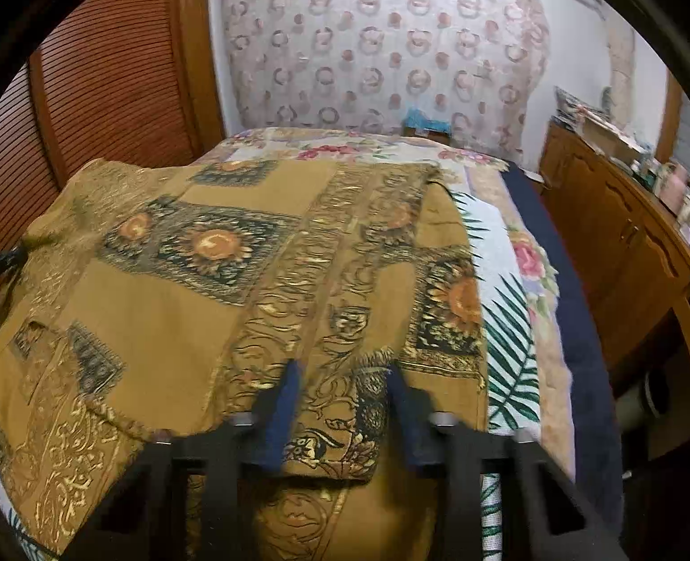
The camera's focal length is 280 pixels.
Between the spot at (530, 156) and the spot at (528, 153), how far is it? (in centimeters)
~2.5 cm
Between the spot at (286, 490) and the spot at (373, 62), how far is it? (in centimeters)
~205.3 cm
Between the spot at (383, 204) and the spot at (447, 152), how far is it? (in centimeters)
~109.2 cm
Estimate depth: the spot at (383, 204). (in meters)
0.185 m, roughly.
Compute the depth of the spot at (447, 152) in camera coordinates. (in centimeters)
Roughly 105.7 cm.
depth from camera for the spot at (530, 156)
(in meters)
1.539 m.
